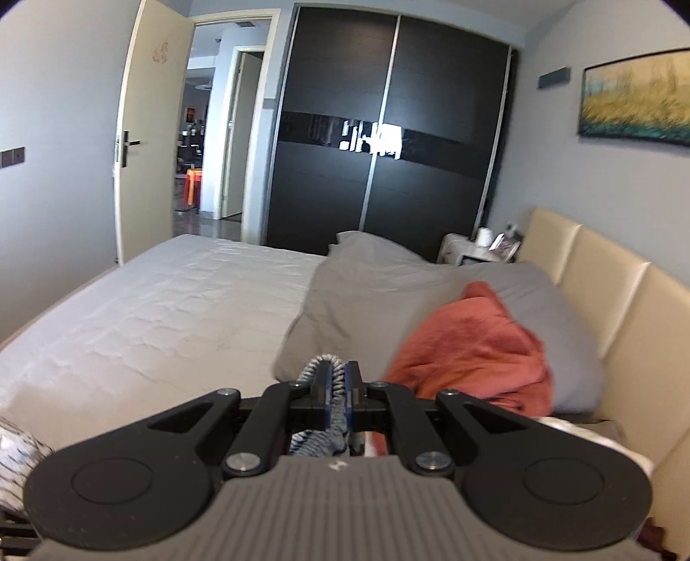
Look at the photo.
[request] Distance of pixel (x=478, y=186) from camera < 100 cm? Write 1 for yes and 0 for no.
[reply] 0
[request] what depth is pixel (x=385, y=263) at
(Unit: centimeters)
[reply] 130.3 cm
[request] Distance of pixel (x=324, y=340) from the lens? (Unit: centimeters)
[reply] 89.4 cm
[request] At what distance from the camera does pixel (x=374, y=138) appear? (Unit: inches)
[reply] 88.4 in
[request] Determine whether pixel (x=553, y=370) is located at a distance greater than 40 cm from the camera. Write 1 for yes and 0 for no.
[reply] 1
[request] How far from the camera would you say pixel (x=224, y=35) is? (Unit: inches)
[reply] 109.9 in
